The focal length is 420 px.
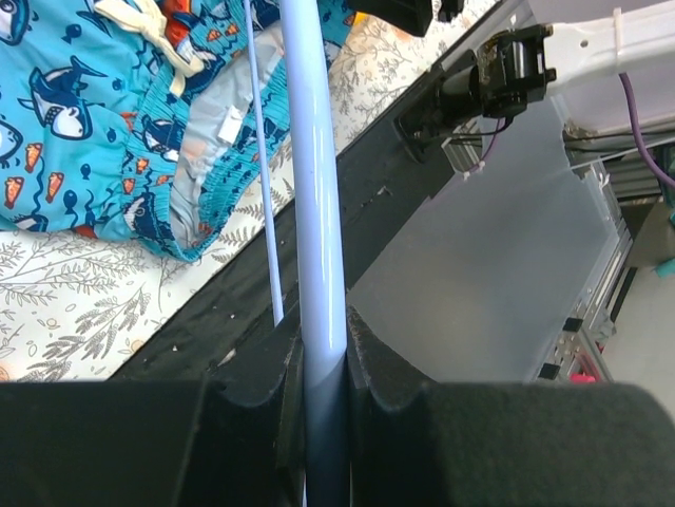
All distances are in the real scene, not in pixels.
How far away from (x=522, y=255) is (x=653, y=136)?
293mm

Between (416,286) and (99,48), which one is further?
(416,286)

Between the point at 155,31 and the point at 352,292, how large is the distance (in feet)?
1.04

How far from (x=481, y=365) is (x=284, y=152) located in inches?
16.62

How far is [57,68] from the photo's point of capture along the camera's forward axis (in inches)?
11.96

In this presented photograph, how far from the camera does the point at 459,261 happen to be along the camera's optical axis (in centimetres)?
58.6

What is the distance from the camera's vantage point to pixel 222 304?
0.40 metres

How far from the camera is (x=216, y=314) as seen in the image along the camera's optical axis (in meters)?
0.39

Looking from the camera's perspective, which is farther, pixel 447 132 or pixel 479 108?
pixel 447 132

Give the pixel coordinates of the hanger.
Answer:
(316,190)

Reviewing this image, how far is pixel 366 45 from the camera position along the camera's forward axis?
1.635 feet

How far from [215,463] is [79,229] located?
0.34 metres

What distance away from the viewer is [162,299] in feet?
1.20

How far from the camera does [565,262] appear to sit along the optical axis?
74.7 centimetres

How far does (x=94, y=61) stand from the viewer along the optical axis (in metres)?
0.32

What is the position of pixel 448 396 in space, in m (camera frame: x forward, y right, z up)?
(0.032, 0.009, -0.011)

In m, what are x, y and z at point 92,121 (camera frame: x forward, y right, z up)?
(0.314, -0.182, 0.104)
